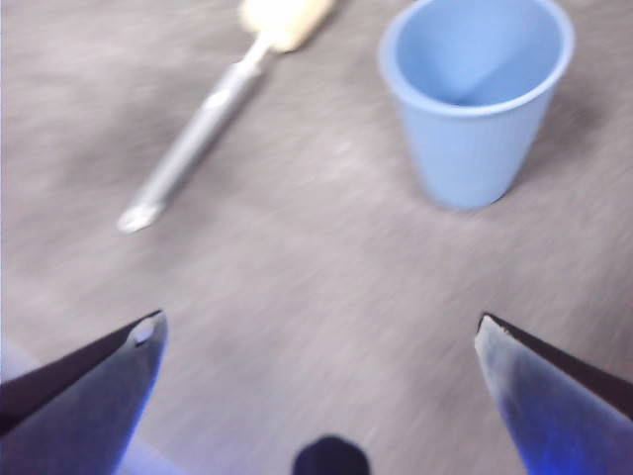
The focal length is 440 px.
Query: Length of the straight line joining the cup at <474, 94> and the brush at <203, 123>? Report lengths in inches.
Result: 8.6 in
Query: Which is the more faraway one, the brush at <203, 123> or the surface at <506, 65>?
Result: the brush at <203, 123>
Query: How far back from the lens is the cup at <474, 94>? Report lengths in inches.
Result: 10.4 in
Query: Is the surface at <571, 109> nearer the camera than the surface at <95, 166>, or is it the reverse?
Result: the surface at <571, 109>
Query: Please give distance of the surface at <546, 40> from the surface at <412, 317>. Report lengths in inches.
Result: 6.4 in
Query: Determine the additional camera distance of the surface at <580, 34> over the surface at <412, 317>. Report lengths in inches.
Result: 2.4 in
